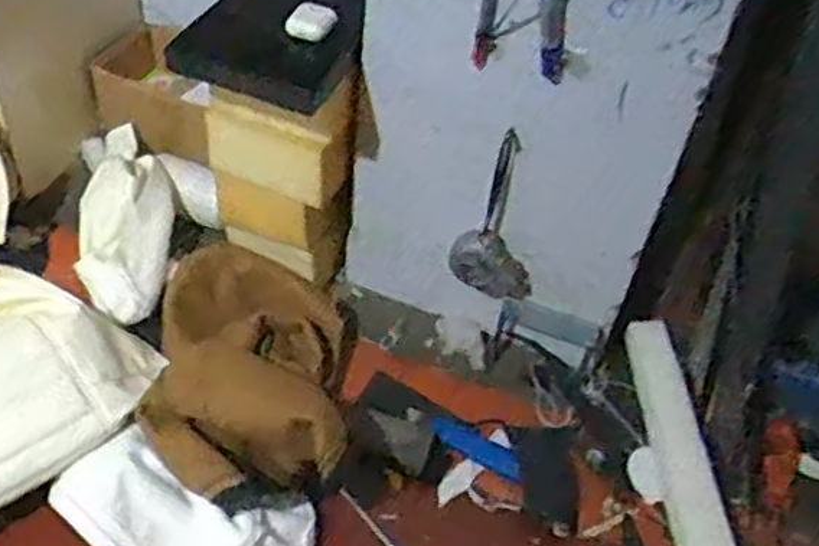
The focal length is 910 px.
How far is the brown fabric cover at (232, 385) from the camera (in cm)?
96.4
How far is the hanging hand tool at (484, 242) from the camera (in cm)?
96.2
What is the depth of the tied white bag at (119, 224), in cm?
115.3
